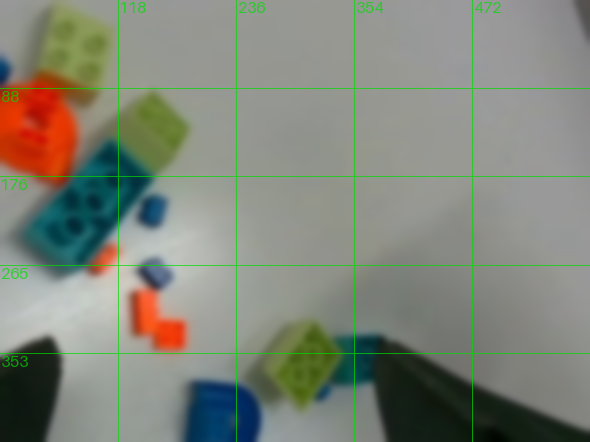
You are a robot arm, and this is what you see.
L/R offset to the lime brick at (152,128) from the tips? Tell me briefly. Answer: For the lime brick at (152,128): 1.5 inches to the left.
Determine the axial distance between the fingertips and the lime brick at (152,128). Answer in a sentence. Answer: That'd be 6.7 inches.
